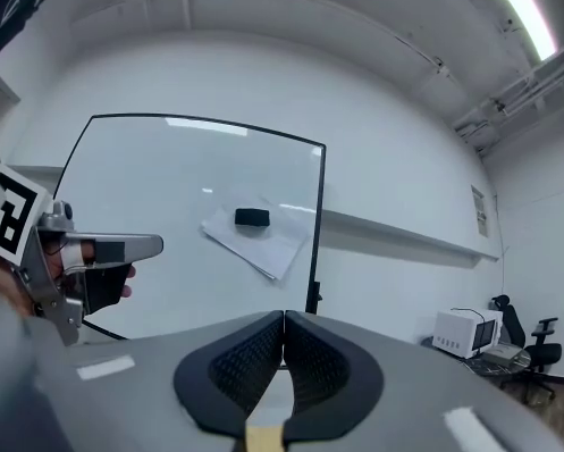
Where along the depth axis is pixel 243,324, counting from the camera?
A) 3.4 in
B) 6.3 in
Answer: A
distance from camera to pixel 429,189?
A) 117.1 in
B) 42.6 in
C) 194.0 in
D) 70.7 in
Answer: B
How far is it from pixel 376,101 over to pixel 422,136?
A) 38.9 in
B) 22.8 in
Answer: B
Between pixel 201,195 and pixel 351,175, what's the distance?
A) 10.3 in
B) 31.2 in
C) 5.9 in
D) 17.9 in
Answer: B
